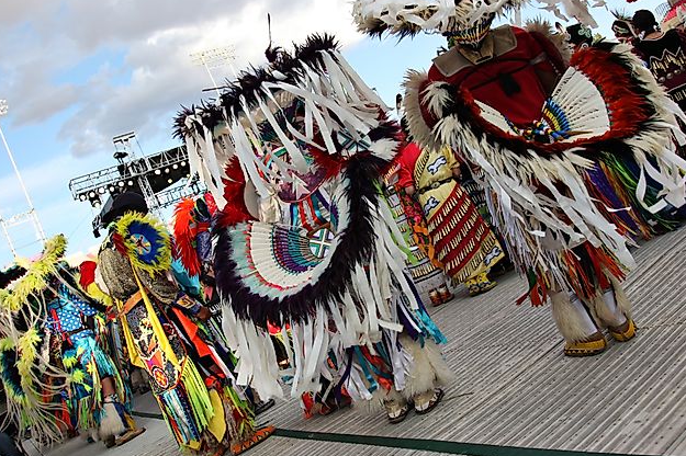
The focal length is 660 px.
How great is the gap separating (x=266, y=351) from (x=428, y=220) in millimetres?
2577

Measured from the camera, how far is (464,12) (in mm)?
2924

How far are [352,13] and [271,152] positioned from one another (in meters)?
0.78

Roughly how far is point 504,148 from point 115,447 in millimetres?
4832

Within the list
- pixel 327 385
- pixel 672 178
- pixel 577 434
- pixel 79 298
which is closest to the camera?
pixel 577 434

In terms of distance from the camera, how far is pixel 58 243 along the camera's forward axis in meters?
6.56

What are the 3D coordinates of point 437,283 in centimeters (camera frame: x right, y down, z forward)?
(99, 58, 705)

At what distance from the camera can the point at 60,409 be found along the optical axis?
6609 millimetres

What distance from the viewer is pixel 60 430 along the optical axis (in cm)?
705

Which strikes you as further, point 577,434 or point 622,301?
point 622,301

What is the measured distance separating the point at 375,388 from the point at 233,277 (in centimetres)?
89

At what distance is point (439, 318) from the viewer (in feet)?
17.9

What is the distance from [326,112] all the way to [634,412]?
1770mm

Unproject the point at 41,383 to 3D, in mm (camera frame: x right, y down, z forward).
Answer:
(-2866, 1472, 6308)

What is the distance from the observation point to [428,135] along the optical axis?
3.16 m

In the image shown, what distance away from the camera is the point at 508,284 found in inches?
219

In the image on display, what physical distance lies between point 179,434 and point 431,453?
2.07m

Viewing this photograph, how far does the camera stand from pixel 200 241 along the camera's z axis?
4.00 m

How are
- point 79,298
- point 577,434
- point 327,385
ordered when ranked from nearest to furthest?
point 577,434 → point 327,385 → point 79,298

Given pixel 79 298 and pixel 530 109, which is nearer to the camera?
pixel 530 109

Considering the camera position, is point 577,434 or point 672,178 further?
point 672,178

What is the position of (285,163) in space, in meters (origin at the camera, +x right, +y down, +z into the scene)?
(-0.28, -0.32, 3.25)

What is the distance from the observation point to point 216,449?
4186 millimetres
